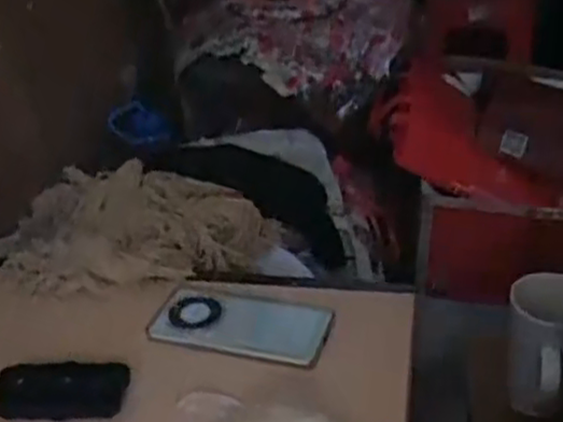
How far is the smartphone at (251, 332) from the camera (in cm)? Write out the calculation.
Opposite edges: (159, 309), (326, 339)
Physical size parallel to the image plane ≈ 15.7 cm
Apparent size = √((326 - 159)² + (339 - 309)²) = 170 px
Focal length ≈ 790 px
Depth = focal length · physical size / apparent size = 790 · 15.7 / 170 = 73.0 cm
